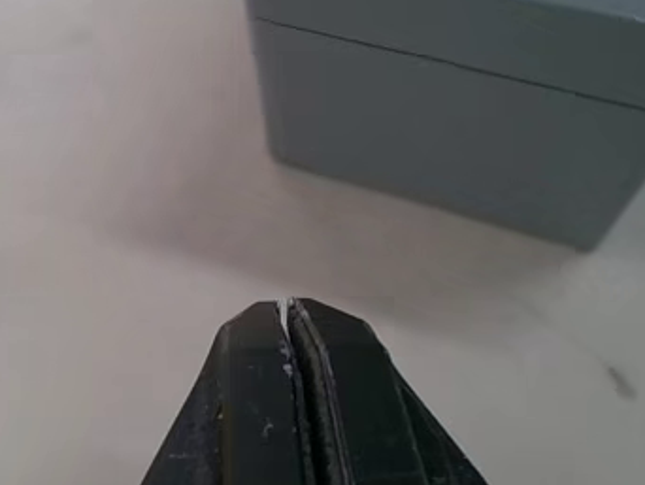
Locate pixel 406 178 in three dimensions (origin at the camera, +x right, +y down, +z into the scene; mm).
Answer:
(16, -13, 152)

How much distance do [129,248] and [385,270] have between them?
0.053 metres

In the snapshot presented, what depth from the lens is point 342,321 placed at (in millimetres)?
83

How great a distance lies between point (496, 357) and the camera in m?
0.142

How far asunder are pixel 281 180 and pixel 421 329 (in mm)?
43

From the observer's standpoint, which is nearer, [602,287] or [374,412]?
[374,412]

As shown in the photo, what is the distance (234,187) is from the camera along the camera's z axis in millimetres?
160

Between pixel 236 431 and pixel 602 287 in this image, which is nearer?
pixel 236 431

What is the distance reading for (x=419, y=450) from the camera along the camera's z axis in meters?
0.067

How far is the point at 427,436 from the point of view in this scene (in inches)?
2.70

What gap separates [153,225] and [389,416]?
3.84 inches

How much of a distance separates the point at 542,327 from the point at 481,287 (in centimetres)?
1.3

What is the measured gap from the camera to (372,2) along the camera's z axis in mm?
119

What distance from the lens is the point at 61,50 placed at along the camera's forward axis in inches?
7.02

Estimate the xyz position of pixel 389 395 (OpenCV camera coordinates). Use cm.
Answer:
(0.6, 1.4, 7.1)

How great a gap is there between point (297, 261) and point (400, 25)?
0.052 m

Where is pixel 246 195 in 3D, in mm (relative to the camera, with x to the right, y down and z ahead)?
(-17, -10, 159)

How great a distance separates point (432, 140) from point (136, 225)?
62mm

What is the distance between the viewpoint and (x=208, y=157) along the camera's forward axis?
16.3 cm

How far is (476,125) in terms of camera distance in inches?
5.25

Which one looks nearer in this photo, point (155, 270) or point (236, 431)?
point (236, 431)
